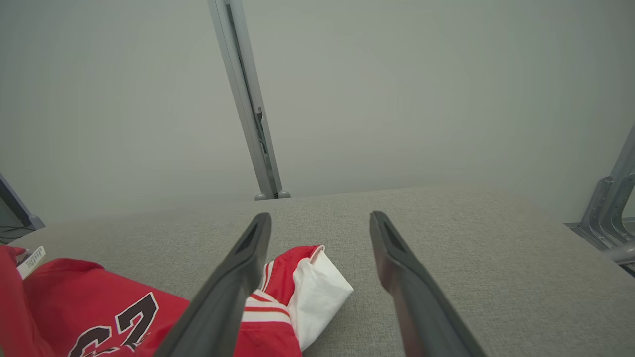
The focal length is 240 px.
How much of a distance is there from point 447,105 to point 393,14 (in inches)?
9.84

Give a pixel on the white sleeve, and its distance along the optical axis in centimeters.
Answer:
(317, 292), 18.8 centimeters

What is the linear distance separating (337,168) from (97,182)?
81.4 cm

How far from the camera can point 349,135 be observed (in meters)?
0.68

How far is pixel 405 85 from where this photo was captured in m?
0.60

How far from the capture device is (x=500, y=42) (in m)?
0.54

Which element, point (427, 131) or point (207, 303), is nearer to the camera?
point (207, 303)

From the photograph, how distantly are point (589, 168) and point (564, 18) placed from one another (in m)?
0.41

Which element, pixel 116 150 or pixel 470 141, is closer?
pixel 470 141

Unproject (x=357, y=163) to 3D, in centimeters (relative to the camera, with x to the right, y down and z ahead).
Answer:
(11.9, -10.4, 72.1)

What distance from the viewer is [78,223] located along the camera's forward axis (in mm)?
509

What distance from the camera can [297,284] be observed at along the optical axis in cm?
20.4

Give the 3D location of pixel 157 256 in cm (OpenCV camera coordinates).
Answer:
(-23.1, 8.3, 35.0)

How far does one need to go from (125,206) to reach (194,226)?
0.64m

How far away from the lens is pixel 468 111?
0.62 meters

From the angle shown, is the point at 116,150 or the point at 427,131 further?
the point at 116,150

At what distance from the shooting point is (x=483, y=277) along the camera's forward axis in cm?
25.6

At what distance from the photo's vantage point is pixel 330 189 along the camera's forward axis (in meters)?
0.77
